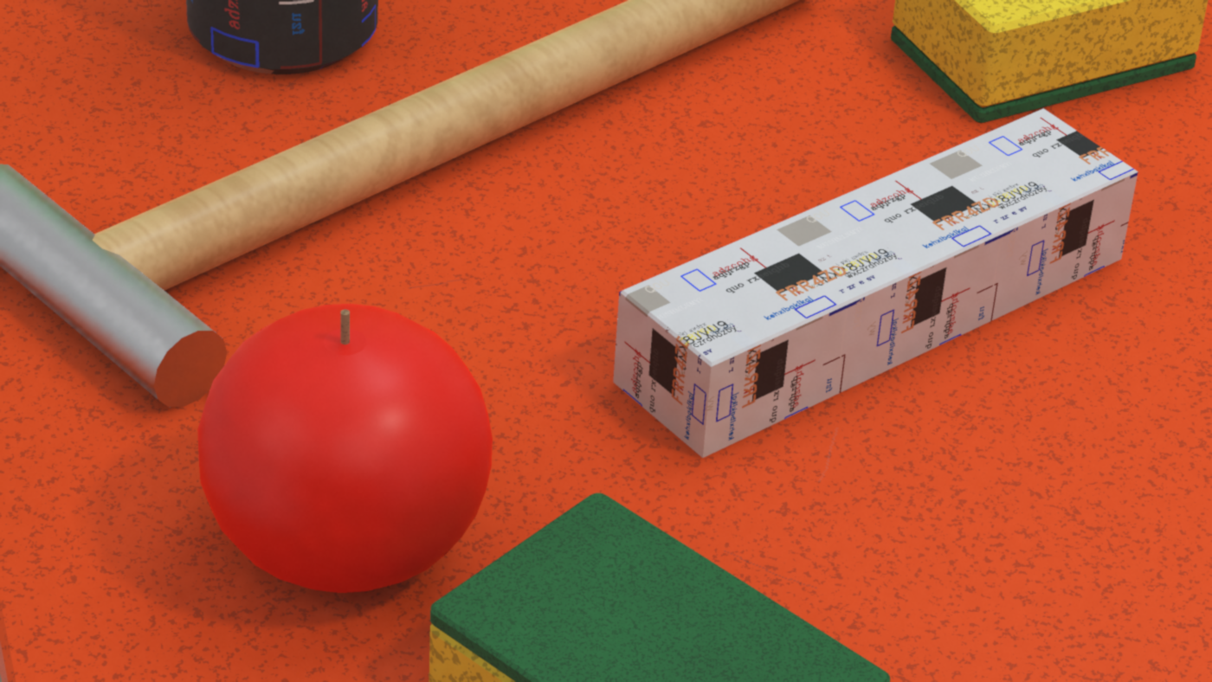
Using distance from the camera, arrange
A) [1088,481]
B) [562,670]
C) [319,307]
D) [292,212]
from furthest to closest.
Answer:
[292,212] → [1088,481] → [319,307] → [562,670]

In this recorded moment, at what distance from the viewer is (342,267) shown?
0.990 meters

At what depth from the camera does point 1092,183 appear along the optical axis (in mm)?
984

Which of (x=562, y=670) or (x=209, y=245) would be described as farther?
(x=209, y=245)

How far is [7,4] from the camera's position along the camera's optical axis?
43.41 inches

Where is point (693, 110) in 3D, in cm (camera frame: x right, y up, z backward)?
(3.0, 8.0, -107.2)

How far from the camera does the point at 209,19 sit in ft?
3.497

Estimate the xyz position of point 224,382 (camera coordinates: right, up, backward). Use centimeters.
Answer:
(-10.5, -1.2, -84.3)

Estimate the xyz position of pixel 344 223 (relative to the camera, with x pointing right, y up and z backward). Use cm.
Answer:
(-8.6, 3.8, -100.9)

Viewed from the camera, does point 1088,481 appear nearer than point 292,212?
Yes

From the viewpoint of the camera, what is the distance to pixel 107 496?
897mm

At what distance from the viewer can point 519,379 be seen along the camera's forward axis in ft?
3.115

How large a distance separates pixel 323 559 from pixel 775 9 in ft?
1.182

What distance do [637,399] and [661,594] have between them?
12.1 centimetres

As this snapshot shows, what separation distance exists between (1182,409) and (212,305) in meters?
0.305

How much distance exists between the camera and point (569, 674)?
805 millimetres

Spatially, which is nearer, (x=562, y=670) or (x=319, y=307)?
(x=562, y=670)

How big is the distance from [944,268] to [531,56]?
0.582 ft

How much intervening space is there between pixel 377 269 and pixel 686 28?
6.38 inches

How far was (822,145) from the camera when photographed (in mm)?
1058

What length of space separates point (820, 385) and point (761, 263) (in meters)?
0.042

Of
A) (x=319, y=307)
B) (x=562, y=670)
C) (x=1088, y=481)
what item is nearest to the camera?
(x=562, y=670)

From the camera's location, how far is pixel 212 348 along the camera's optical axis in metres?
0.927
